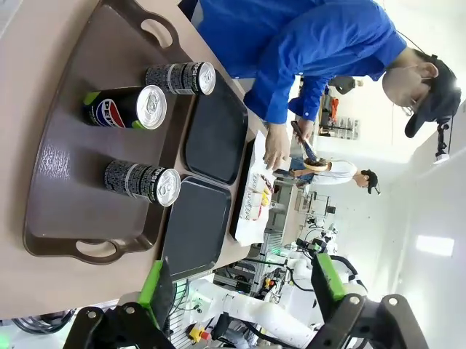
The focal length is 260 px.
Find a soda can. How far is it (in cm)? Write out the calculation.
Pixel: (151, 183)
Edge pixels: (139, 198), (145, 165)
Span in pixels = sqrt((145 - 139)^2 + (198 - 165)^2) = 34 px
Real span: about 4.5 cm
Depth = focal length * real span / span in pixels = 260 * 4.5 / 34 = 34.4 cm
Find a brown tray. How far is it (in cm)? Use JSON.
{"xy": [71, 210], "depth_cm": 32.8}
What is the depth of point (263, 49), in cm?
69.1
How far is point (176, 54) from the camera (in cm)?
47.3
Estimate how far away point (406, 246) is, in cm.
364.9
